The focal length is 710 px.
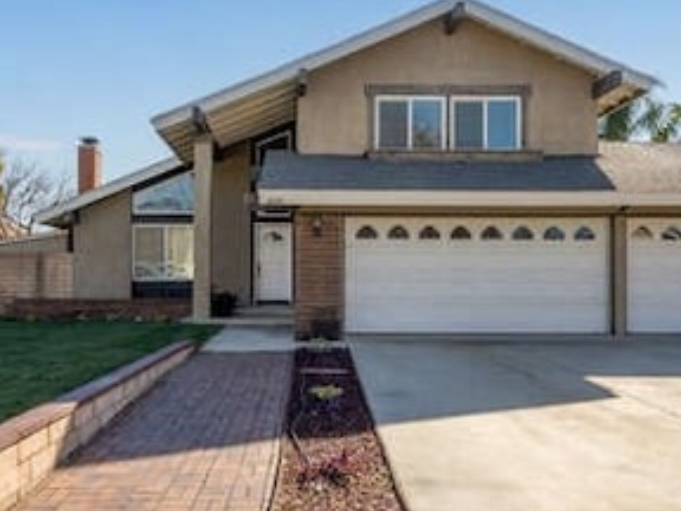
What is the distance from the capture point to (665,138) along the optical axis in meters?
25.8

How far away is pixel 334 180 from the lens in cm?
1310

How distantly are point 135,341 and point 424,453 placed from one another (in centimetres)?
686

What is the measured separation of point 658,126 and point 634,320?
559 inches

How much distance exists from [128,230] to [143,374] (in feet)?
36.6

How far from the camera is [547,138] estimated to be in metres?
15.1

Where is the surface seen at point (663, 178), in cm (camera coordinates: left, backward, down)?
(-621, -1424, -148)

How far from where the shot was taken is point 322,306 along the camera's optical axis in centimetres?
1349

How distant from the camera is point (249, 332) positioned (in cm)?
1449

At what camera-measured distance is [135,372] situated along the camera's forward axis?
8097 mm

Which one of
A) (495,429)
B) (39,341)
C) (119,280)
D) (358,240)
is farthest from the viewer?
(119,280)

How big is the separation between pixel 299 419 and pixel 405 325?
6833 mm

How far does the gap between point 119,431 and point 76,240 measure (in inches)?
524

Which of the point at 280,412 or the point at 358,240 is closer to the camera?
the point at 280,412

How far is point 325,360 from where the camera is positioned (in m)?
11.0

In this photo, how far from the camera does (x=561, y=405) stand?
8092 mm

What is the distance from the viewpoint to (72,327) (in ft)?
47.2

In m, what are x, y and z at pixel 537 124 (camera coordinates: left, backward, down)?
(-4.05, -15.09, -2.71)

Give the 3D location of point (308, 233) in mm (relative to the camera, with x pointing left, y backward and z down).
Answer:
(641, -13545, -419)

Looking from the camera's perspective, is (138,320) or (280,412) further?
(138,320)

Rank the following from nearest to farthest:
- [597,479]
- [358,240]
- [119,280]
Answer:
[597,479] < [358,240] < [119,280]

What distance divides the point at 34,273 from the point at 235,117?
7062 mm
